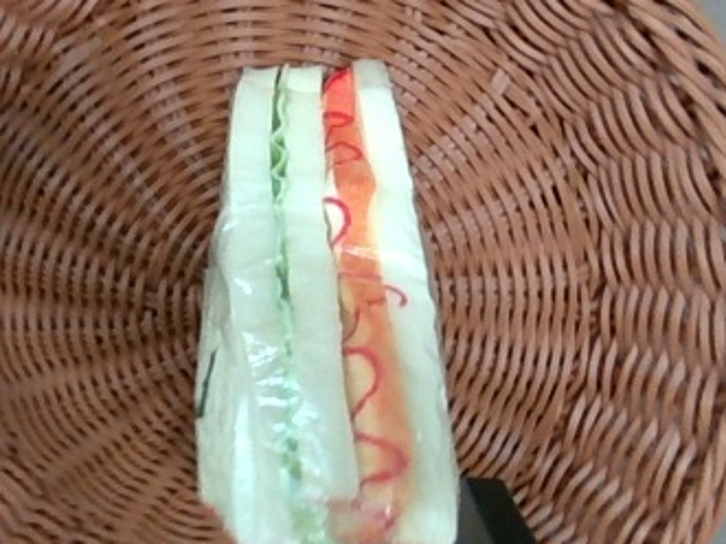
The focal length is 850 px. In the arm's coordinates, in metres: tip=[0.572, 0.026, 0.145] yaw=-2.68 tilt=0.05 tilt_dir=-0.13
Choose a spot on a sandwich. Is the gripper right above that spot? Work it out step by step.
Sandwich: at (323, 338)
Going straight down, the gripper lands at: (229, 427)
Error right in the image ≈ 0.022 m
Error up in the image ≈ 0.017 m
Image right, in the arm's axes = (cos(yaw), sin(yaw)) = (cos(-2.68), sin(-2.68)) = (-0.895, -0.445)
Image up, in the arm's axes = (-sin(yaw), cos(yaw)) = (0.445, -0.895)
Move = error right × image right + error up × image up = 0.022 × (-0.895, -0.445) + 0.017 × (0.445, -0.895) = (-0.012, -0.025) m
New position = tip + move = (0.572, 0.026) + (-0.012, -0.025) = (0.560, 0.001) m
Length of the move = √((-0.012)² + (-0.025)²) = 0.028 m
Lined up (within 0.02 m)? 0.028 ≥ 0.02, so no
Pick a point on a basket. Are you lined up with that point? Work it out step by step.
Basket: at (9, 183)
Going straight down, the gripper lands at: (229, 427)
Error right in the image ≈ -0.082 m
Error up in the image ≈ 0.046 m
Image right, in the arm's axes = (cos(yaw), sin(yaw)) = (cos(-2.68), sin(-2.68)) = (-0.895, -0.445)
Image up, in the arm's axes = (-sin(yaw), cos(yaw)) = (0.445, -0.895)
Move = error right × image right + error up × image up = -0.082 × (-0.895, -0.445) + 0.046 × (0.445, -0.895) = (0.094, -0.005) m
New position = tip + move = (0.572, 0.026) + (0.094, -0.005) = (0.666, 0.021) m
Length of the move = √(0.094² + (-0.005)²) = 0.094 m
Lined up (within 0.02 m)? 0.094 ≥ 0.02, so no
